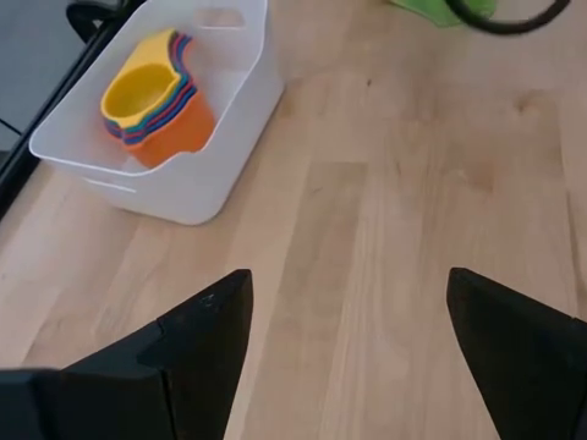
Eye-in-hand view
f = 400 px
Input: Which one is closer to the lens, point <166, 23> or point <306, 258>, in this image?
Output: Point <306, 258>.
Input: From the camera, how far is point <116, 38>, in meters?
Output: 0.352 m.
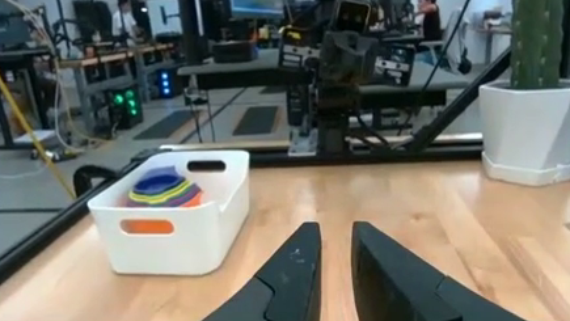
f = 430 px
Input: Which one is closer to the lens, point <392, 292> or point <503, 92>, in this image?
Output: Point <392, 292>.
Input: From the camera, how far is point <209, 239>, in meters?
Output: 0.431 m.
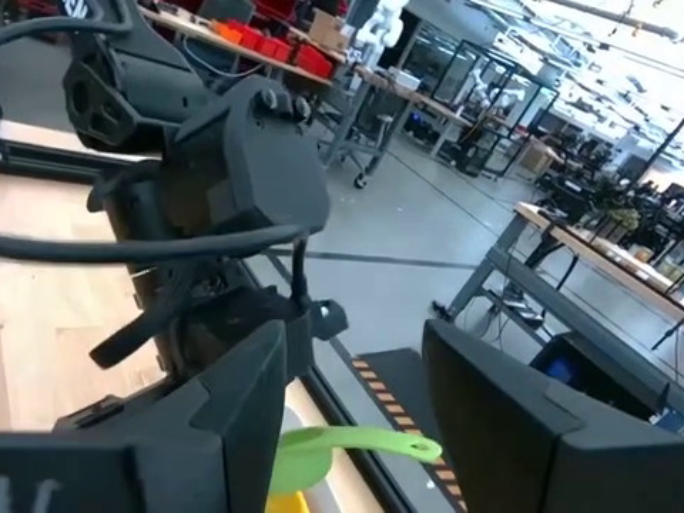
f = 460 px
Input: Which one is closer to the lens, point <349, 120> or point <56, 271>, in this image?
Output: Point <56, 271>.
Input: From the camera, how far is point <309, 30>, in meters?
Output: 3.711 m.
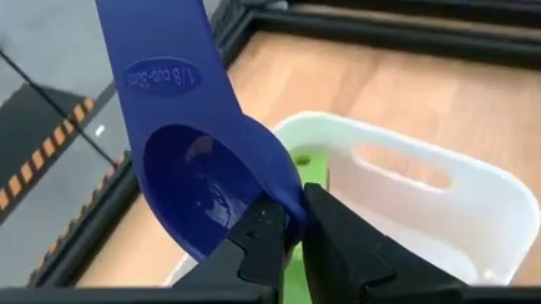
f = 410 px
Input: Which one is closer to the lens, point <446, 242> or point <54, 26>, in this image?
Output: Point <446, 242>.
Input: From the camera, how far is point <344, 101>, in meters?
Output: 0.330 m.
